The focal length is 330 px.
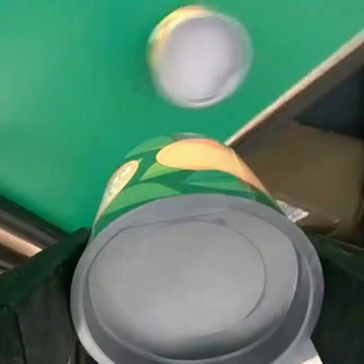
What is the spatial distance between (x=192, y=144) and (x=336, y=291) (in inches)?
2.29

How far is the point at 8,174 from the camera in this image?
286mm

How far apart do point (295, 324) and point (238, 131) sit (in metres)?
0.250

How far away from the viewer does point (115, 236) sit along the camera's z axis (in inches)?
3.14

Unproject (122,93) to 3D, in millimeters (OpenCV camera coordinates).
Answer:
(-49, -73, 268)

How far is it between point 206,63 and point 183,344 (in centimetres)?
18.9

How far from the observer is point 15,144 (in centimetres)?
27.0

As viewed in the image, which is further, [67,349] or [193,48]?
[193,48]

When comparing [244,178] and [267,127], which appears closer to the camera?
[244,178]

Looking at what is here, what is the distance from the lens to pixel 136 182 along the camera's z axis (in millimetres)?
89

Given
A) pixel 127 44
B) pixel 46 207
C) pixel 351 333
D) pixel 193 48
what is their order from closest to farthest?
pixel 351 333
pixel 193 48
pixel 127 44
pixel 46 207

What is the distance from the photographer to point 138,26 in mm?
239

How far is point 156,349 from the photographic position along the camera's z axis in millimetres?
90

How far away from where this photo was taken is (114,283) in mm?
84

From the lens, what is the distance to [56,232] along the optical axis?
33.4cm

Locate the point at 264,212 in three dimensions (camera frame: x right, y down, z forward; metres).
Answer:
(0.018, 0.007, 0.076)

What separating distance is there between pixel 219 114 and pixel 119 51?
0.350 ft
